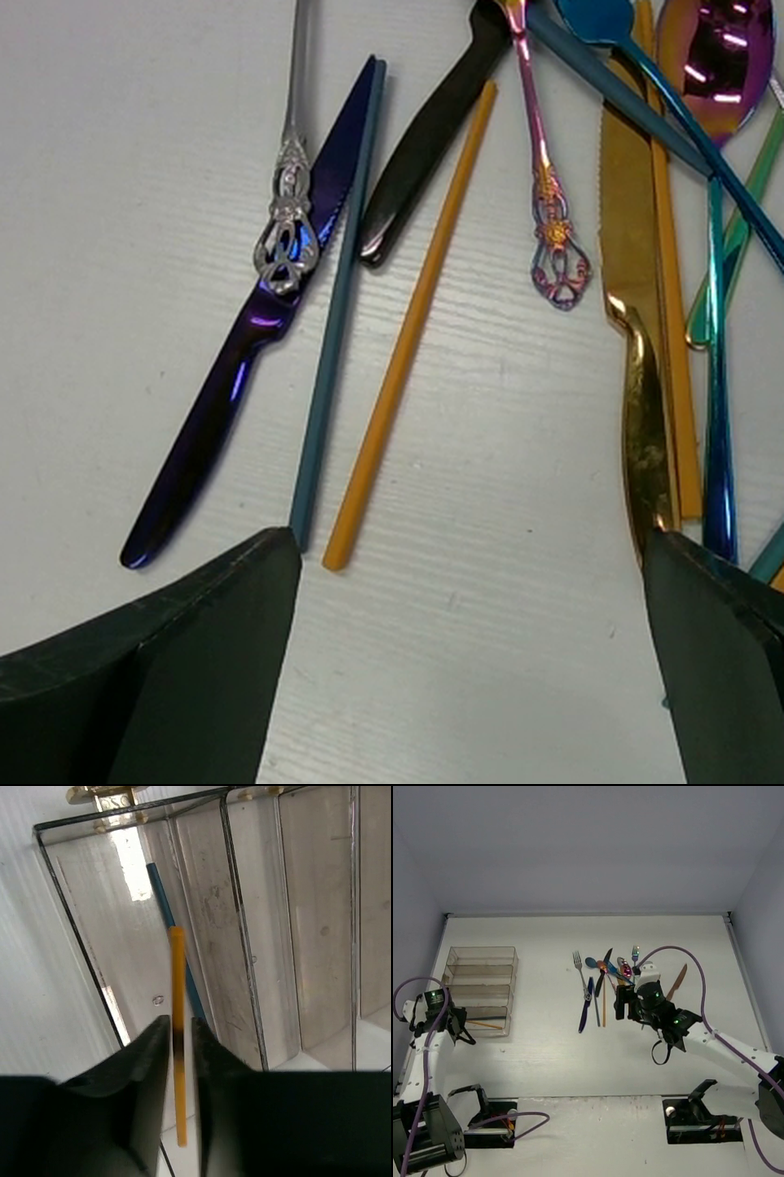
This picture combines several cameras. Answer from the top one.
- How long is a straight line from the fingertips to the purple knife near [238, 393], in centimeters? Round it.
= 15
